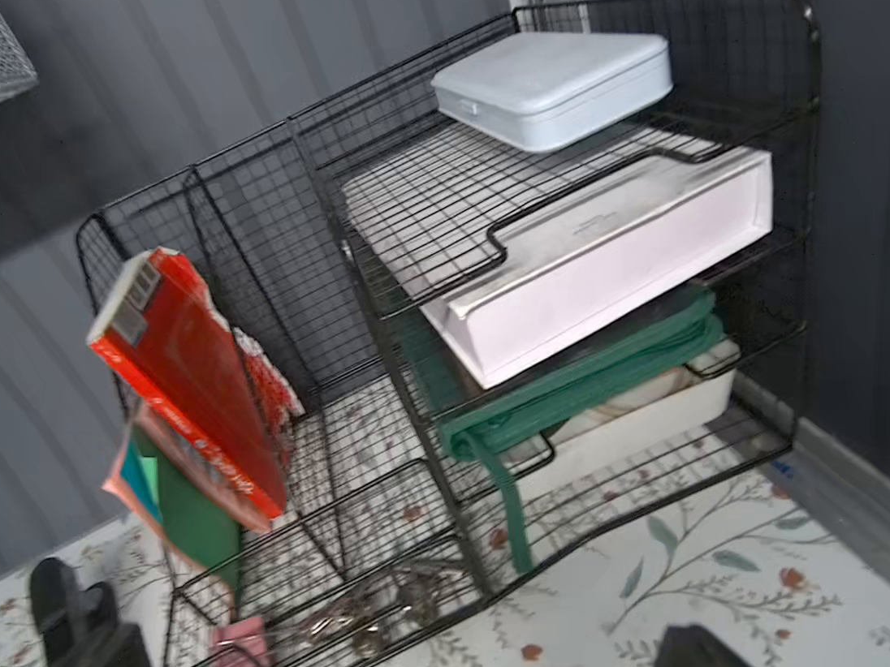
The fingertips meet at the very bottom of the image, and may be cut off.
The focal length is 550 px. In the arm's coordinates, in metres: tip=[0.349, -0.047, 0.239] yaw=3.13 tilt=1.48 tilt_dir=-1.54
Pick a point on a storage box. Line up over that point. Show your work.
Storage box: at (540, 89)
Where the gripper would land: below the image
Error right in the image ≈ 0.082 m
Error up in the image ≈ 0.280 m
Image right, in the arm's axes = (cos(yaw), sin(yaw)) = (cos(3.13), sin(3.13)) = (-1.000, 0.012)
Image up, in the arm's axes = (-sin(yaw), cos(yaw)) = (-0.012, -1.000)
Move = error right × image right + error up × image up = 0.082 × (-1.000, 0.012) + 0.280 × (-0.012, -1.000) = (-0.085, -0.279) m
Goal = tip + move = (0.349, -0.047) + (-0.085, -0.279) = (0.264, -0.326) m
Length of the move = √((-0.085)² + (-0.279)²) = 0.292 m
Lined up already (within 0.02 m)? 0.292 ≥ 0.02, so no
